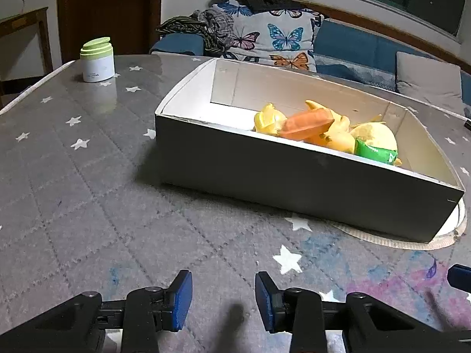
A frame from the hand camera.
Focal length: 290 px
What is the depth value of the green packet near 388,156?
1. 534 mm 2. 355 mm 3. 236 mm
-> 3
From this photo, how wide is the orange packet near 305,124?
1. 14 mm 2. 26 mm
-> 2
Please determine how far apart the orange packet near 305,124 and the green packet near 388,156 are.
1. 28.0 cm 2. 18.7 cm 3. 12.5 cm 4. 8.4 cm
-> 4
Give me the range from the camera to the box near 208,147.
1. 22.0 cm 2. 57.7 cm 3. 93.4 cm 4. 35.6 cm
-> 1
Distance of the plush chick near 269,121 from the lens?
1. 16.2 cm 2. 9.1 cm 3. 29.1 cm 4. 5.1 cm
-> 3
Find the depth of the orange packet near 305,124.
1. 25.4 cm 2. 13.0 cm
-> 1
